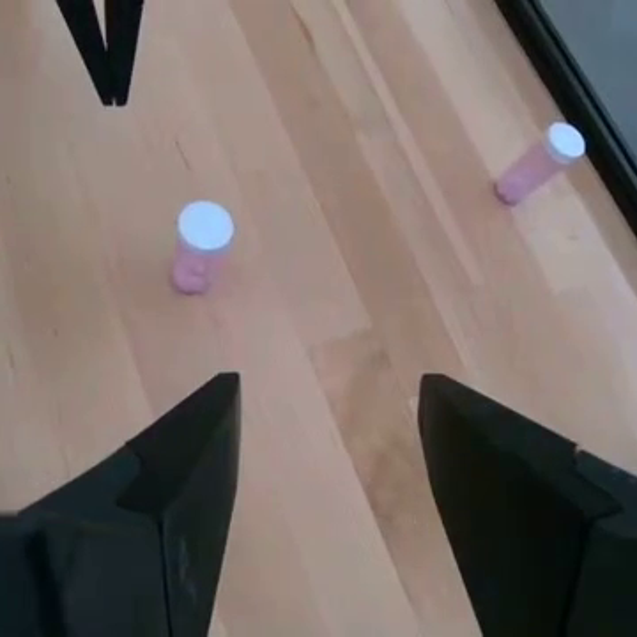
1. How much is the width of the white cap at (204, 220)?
approximately 0.025 meters
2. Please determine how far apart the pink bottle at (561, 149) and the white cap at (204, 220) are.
approximately 0.236 meters
